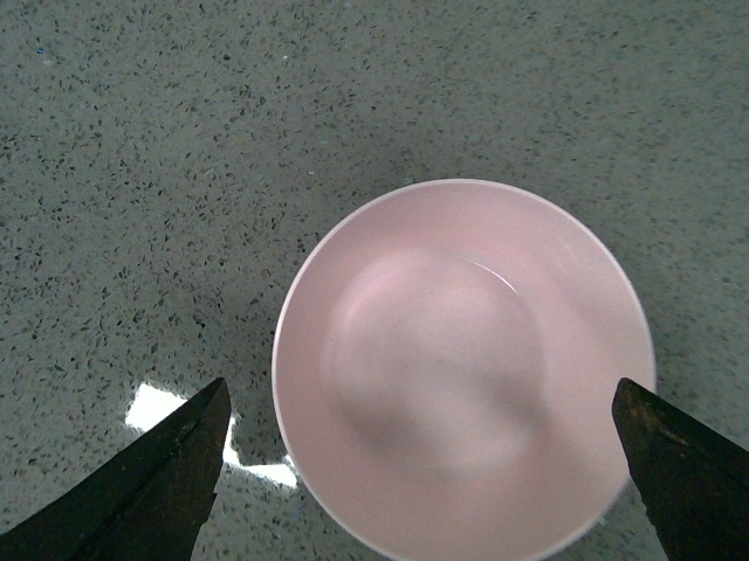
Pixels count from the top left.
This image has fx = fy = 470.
How much does the wrist need to advance for the fingertips to be even with the plate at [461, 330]? Report lengths in centimeters.
7.7
Determine the left-right offset of the plate from the fingertips. Report lengths in centimeters. Count right as positive.
2.6
